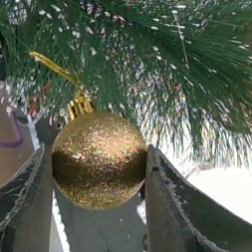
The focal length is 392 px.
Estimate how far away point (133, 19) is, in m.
0.172
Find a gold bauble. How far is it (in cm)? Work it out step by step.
Position in the image: (99, 164)
Endpoints: (99, 111), (99, 209)
Span in the image = 209 - 111 = 98 px
Physical span ≈ 3.6 cm
Depth = focal length × physical span / span in the image = 392 × 3.6 / 98 = 14.4 cm
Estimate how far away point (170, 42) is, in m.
0.175
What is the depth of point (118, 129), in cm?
14.5
